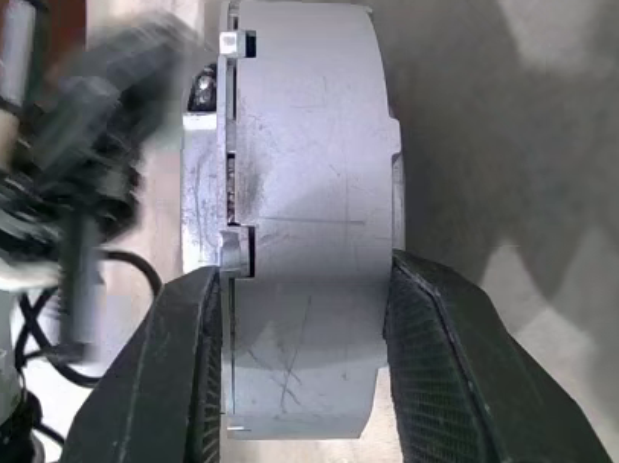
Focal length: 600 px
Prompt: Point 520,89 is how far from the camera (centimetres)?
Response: roughly 12.1 centimetres

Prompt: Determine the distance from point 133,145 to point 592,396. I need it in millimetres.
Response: roughly 119 millimetres

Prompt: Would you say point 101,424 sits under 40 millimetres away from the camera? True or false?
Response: false

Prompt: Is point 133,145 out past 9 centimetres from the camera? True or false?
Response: true

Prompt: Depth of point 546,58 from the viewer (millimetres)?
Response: roughly 116 millimetres

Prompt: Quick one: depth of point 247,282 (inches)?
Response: roughly 3.6 inches

